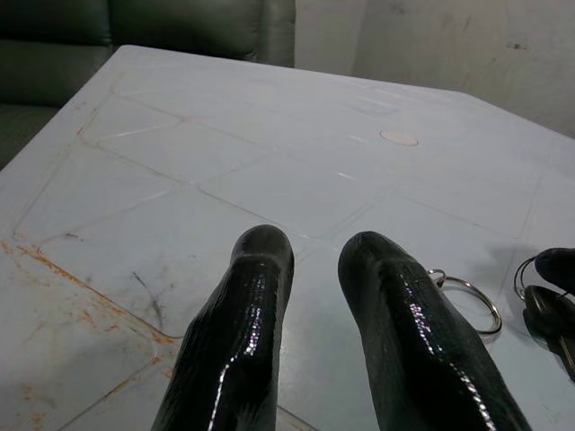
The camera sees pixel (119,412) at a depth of 12.5cm.
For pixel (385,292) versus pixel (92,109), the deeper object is pixel (92,109).
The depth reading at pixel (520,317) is 20.3cm.
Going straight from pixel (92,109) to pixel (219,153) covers 15.5cm.
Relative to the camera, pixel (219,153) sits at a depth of 33.2cm.
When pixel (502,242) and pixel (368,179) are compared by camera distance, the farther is pixel (368,179).
